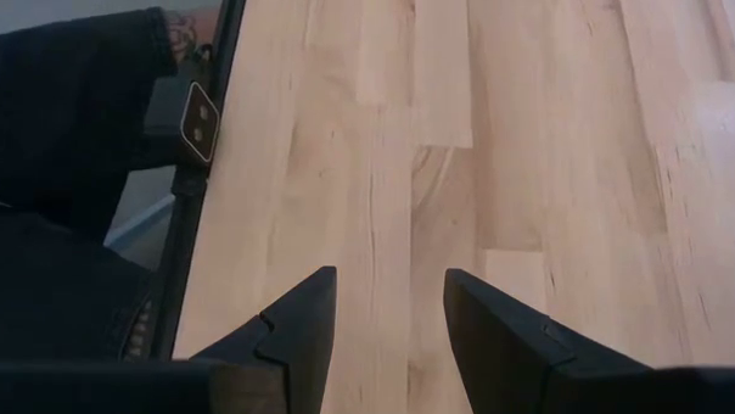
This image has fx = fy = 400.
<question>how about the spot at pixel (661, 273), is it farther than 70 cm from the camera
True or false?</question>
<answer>false</answer>
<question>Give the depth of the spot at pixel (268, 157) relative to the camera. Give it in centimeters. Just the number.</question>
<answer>29.8</answer>
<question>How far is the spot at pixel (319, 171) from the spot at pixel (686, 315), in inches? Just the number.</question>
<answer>10.7</answer>
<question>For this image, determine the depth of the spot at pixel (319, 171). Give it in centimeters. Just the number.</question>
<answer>29.5</answer>
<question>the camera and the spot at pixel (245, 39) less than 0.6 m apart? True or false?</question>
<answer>true</answer>
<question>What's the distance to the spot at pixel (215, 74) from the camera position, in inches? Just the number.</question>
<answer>12.7</answer>
